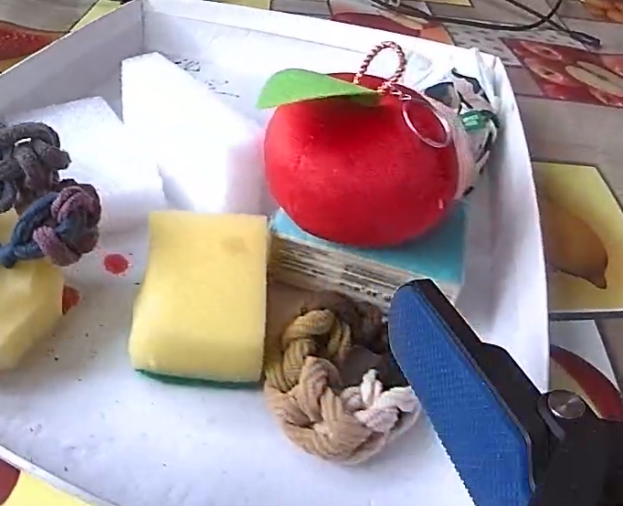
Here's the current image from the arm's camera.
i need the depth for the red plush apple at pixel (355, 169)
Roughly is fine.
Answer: 17cm
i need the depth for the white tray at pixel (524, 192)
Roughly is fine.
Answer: 22cm
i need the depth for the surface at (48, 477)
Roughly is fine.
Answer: 11cm
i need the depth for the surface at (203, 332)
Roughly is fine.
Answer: 16cm
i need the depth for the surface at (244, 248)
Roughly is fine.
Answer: 19cm
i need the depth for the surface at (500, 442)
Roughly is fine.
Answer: 8cm
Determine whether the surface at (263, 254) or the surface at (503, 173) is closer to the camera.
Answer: the surface at (263, 254)
